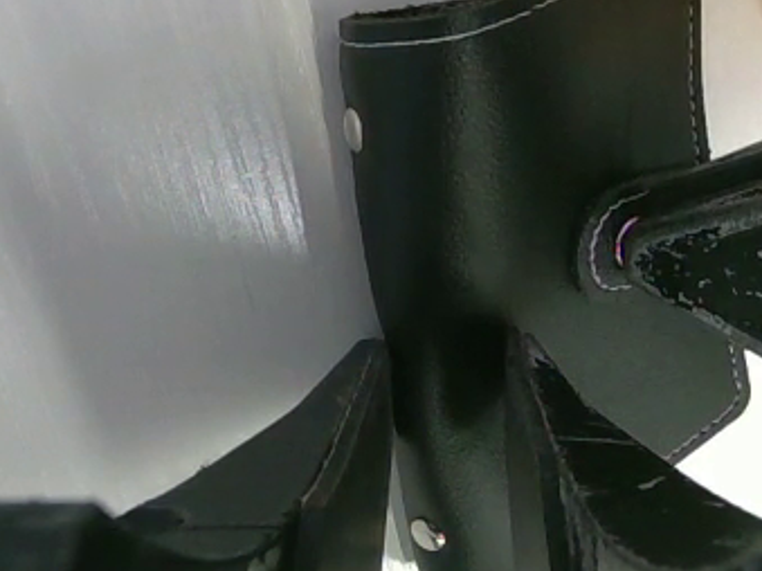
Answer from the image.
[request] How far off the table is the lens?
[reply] 12.3 centimetres
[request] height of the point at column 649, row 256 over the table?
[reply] 2.5 centimetres
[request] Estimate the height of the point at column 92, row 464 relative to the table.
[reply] 0.0 centimetres
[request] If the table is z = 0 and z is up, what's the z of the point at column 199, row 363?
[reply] 0.0 centimetres
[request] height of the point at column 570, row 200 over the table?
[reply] 1.5 centimetres
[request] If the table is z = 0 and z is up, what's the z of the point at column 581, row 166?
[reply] 1.5 centimetres
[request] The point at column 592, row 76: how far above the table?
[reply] 1.6 centimetres
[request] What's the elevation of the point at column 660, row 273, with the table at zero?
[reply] 2.7 centimetres
